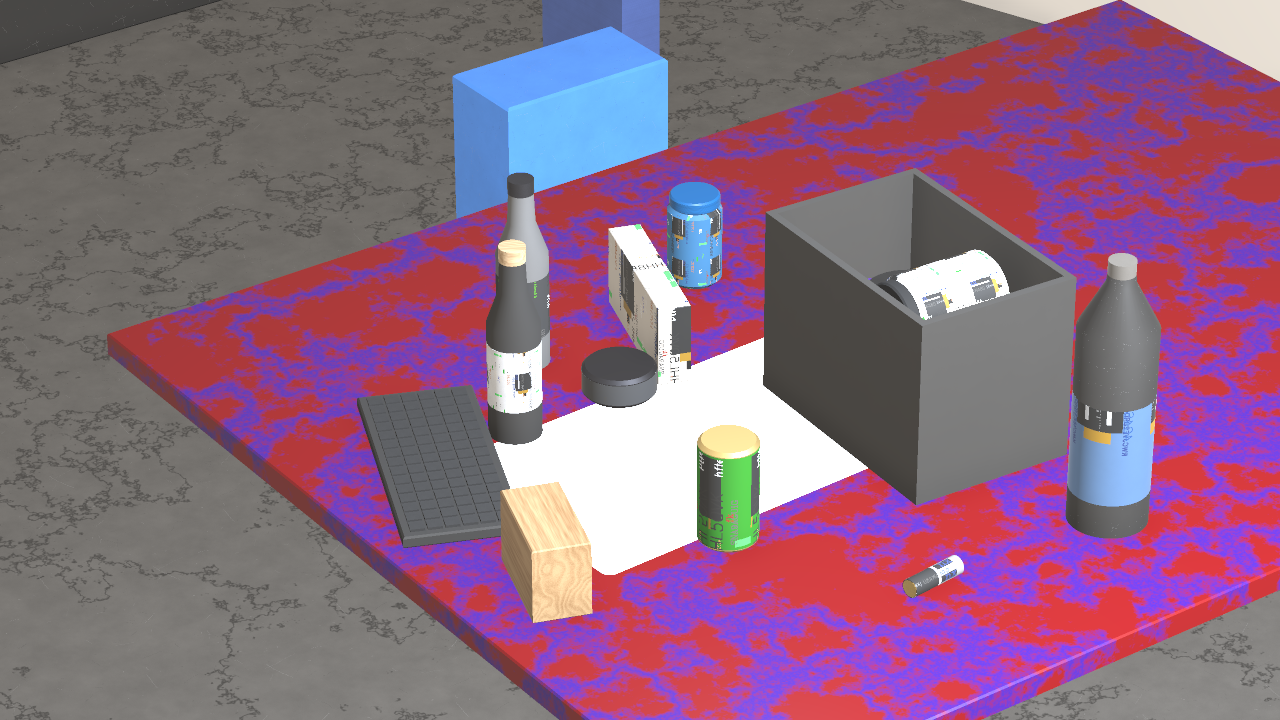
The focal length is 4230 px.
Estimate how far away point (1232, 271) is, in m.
4.973
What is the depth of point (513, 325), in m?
4.562
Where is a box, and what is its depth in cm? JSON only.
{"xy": [649, 303], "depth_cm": 473.0}
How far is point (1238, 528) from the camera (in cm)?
448.0
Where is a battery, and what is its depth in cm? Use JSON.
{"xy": [933, 576], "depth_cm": 436.8}
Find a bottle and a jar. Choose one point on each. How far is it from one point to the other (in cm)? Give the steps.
Bottle: at (514, 353), depth ≈ 457.6 cm
Jar: at (694, 235), depth ≈ 489.6 cm
Offset in the image plane ≈ 24.2 cm
Depth offset = 489.6 − 457.6 = 32.0 cm
Total distance = √(offset in the image plane² + depth offset²) = √(24.2² + 32.0²) = 40.1 cm
